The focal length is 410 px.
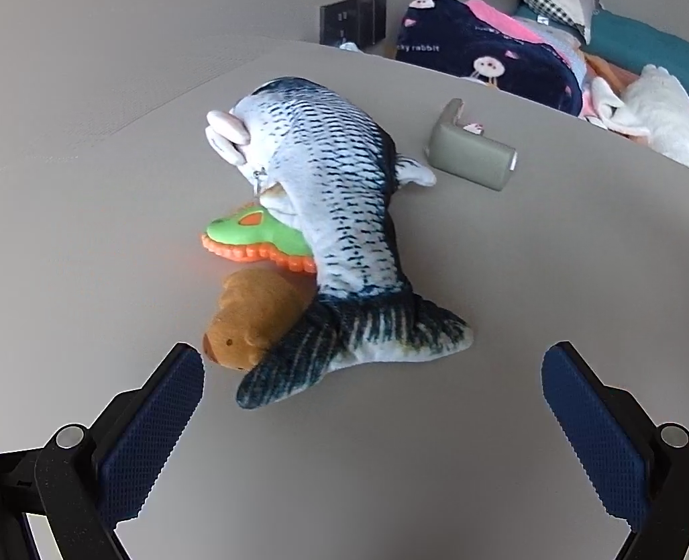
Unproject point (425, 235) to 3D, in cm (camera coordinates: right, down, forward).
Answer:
(4.5, -2.5, 22.6)

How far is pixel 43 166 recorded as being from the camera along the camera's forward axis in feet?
0.839

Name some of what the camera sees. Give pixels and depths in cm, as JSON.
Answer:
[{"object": "plush fish", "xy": [333, 211], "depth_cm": 16.8}, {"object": "green-and-orange toy", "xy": [256, 234], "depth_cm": 19.2}, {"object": "brown plush animal", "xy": [246, 321], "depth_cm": 14.9}, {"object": "grey curved corner strip", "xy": [472, 152], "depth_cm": 24.3}]

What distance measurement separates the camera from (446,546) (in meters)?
0.124

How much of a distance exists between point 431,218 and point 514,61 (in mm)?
415

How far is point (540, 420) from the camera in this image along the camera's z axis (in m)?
0.155

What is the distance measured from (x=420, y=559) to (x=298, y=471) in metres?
0.056

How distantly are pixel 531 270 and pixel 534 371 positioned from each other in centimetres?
6.3

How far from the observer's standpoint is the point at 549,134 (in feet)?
1.022

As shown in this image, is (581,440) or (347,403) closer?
(581,440)

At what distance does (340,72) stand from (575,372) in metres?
0.377

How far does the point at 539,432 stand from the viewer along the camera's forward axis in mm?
151

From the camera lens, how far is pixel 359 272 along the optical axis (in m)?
0.158

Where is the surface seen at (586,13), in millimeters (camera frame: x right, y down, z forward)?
(1018, -1116, 1265)

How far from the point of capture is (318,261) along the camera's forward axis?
16.5 cm

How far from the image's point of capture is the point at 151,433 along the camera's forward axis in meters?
0.082

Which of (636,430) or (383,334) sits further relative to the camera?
(383,334)

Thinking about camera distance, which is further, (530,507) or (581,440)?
(530,507)
